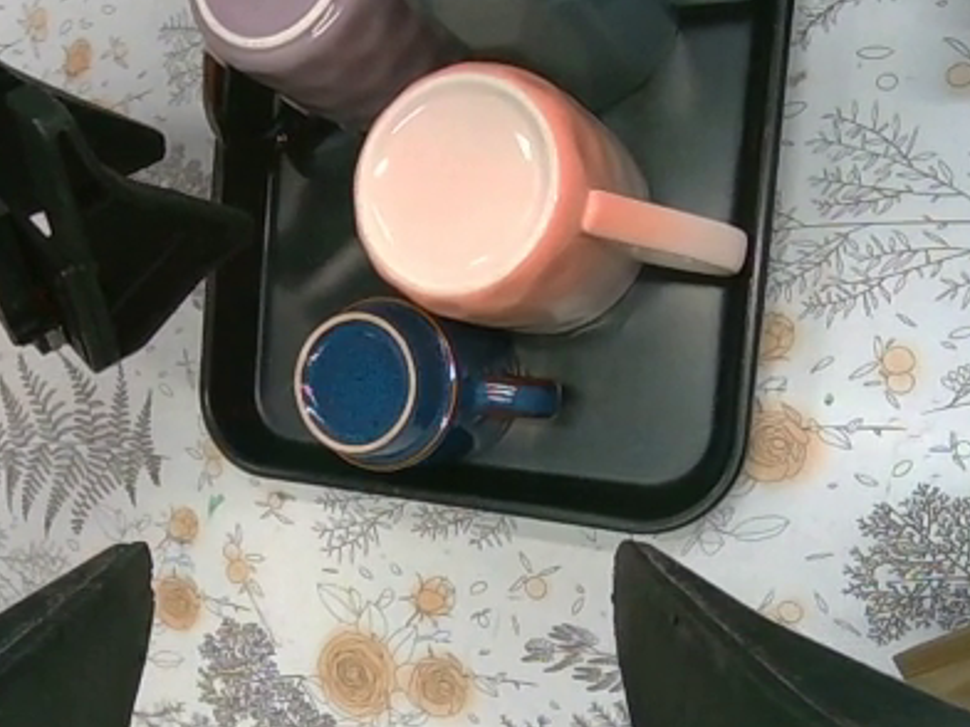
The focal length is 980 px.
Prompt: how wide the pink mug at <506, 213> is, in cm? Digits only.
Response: 11.0

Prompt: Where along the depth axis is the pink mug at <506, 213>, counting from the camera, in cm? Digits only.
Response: 30.6

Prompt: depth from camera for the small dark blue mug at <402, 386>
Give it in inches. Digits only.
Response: 13.3

